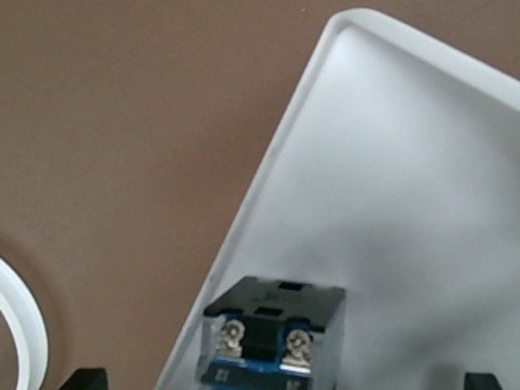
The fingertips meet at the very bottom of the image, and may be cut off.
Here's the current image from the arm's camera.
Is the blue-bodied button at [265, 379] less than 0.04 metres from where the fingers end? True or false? True.
